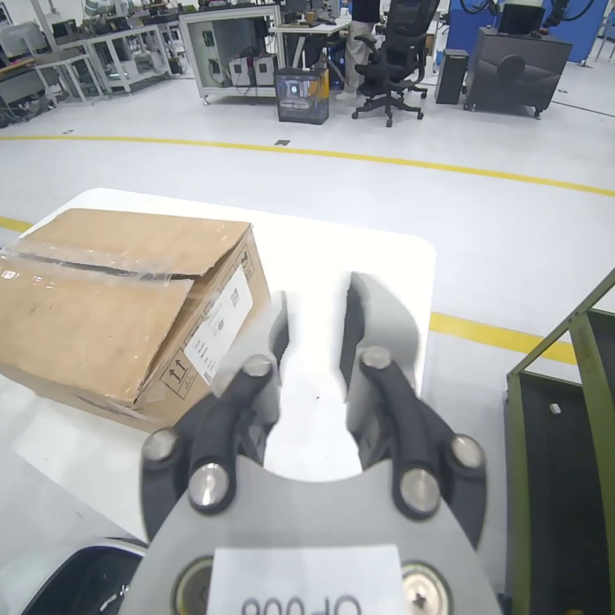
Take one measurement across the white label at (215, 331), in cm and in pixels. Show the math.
Physical size ≈ 12.3 cm
Edges: (196, 368), (245, 277)
Size in the image = √((245 - 196)² + (368 - 277)²) = 103 px
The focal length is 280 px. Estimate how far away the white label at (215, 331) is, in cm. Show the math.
Depth = focal length × physical size / size in the image = 280 × 12.3 / 103 = 33.4 cm
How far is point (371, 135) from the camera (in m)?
2.532
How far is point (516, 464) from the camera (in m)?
0.706
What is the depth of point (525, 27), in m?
2.438
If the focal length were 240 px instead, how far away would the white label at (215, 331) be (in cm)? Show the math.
Depth = focal length × physical size / size in the image = 240 × 12.3 / 103 = 28.7 cm
